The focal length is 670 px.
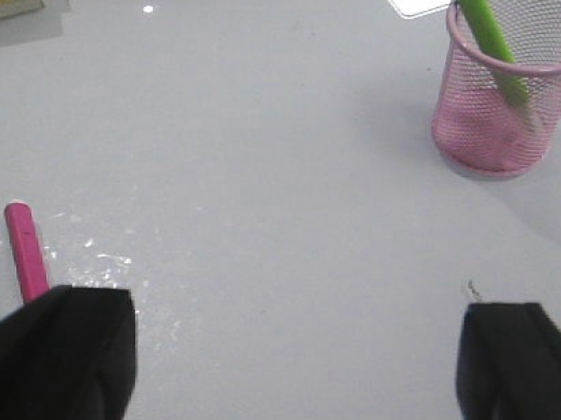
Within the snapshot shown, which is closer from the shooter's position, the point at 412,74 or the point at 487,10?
the point at 487,10

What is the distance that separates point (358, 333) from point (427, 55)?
24.4 cm

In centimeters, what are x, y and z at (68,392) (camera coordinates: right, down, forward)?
(-2.6, 2.3, 8.6)

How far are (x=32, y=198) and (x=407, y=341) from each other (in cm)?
26.1

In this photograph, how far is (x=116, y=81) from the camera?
517mm

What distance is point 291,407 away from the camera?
36.4cm

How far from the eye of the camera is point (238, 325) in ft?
1.289

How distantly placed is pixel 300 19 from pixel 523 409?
502 mm

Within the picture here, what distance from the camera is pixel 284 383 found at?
0.371 meters

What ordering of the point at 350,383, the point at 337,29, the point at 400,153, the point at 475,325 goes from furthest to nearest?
the point at 337,29
the point at 400,153
the point at 350,383
the point at 475,325

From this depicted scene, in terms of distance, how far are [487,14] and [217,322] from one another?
0.798ft

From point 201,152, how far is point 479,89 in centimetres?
19.4

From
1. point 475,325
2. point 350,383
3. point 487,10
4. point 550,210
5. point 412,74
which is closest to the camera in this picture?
point 475,325

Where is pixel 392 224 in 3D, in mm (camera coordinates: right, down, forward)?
(72, 9, 428)

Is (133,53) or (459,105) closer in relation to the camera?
(459,105)

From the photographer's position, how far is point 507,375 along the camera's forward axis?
0.090 metres

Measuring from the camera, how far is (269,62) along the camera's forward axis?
522 mm

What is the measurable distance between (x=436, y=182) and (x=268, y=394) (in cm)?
18.0

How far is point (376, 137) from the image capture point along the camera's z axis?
47.1cm

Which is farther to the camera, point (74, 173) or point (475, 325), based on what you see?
point (74, 173)

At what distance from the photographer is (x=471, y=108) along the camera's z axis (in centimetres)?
40.9

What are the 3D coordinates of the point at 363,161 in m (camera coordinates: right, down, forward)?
(0.058, -0.034, 0.460)

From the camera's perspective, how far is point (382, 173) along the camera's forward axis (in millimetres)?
453
